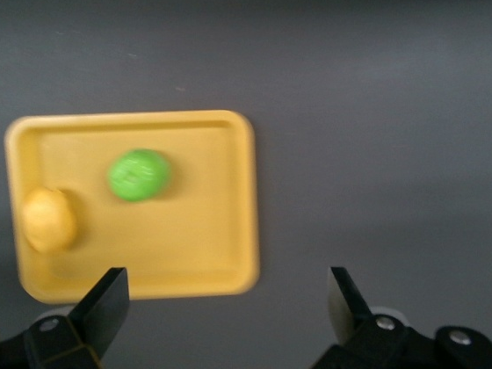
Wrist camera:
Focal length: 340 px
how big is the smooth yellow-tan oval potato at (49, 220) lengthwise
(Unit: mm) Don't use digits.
Eighty-eight millimetres
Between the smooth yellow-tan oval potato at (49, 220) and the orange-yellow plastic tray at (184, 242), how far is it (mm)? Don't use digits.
One hundred eighty-six millimetres
